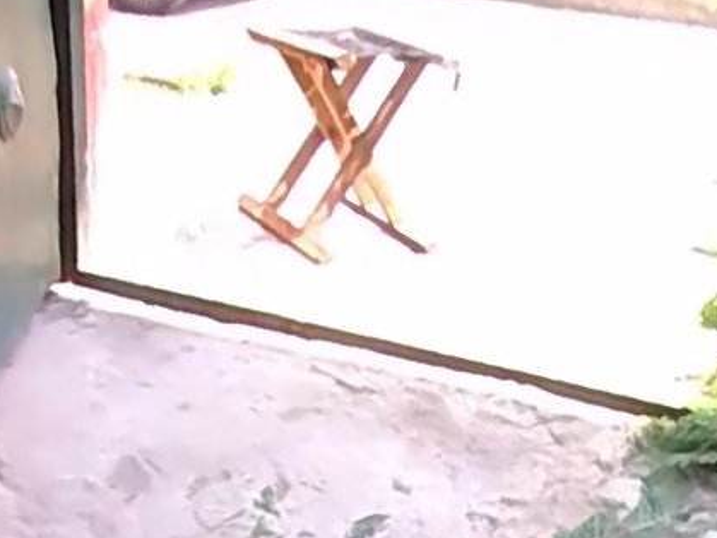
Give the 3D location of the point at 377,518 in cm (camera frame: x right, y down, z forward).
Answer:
(2.1, 27.5, 121.9)

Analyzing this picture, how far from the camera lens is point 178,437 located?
51.28 inches

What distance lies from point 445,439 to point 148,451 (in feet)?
1.17

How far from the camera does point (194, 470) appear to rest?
49.53 inches

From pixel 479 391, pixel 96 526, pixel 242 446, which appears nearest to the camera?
pixel 96 526

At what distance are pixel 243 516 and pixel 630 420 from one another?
51.2 cm

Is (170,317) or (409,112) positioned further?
(409,112)

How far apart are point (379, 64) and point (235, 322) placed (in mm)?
537

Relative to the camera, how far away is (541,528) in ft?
3.98

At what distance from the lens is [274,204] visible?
6.421 ft

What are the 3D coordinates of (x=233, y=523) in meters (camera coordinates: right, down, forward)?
(-0.135, 0.275, 1.193)

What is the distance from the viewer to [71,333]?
5.139 ft

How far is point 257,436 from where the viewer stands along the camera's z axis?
1331mm

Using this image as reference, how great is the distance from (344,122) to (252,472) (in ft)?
2.56

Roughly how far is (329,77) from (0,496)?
35.41 inches

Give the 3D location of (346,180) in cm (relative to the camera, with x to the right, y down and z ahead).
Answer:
(-2.0, -14.6, 185.4)

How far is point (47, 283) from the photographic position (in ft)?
5.41

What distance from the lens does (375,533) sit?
3.918 feet

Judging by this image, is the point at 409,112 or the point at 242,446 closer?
the point at 242,446

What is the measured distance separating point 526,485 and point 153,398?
469mm

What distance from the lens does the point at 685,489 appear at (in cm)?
126.8

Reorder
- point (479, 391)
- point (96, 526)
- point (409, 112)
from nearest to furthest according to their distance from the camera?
point (96, 526) → point (479, 391) → point (409, 112)

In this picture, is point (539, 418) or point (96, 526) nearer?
point (96, 526)
